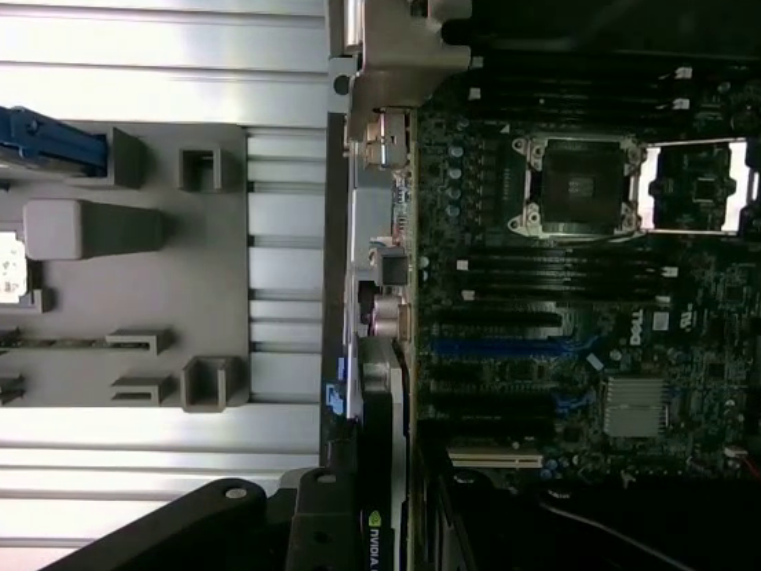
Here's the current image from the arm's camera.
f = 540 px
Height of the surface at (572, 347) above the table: 1.6 cm
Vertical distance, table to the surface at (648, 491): 2.0 cm
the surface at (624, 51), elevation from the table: 1.7 cm
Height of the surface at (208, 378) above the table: 1.8 cm
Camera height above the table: 40.0 cm
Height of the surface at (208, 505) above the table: 30.9 cm
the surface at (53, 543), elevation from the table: 0.0 cm
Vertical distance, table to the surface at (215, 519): 31.3 cm
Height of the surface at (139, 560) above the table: 32.5 cm
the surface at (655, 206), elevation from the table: 2.3 cm
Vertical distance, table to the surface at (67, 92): 0.0 cm
